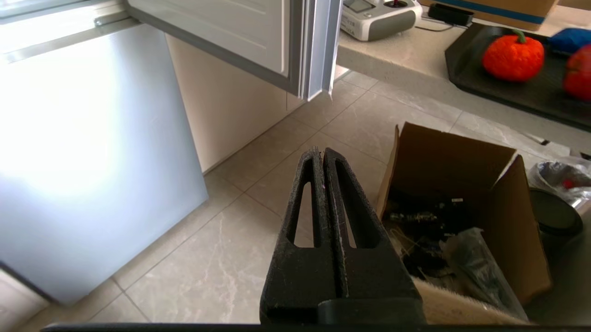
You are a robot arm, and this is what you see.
**Question:** I want the one farther from the camera, the black tray at <538, 97> or the cardboard box at <446, 164>.
**Answer:** the cardboard box

**Question:** Determine whether the fruit at <514, 54> is narrower than 200 mm.
**Answer:** yes

**Question:** depth of the fruit at <514, 54>
**Answer:** roughly 454 mm

**Question:** How far is the fruit at <514, 54> away from the black tray at <538, 97>?
**Answer:** roughly 77 mm

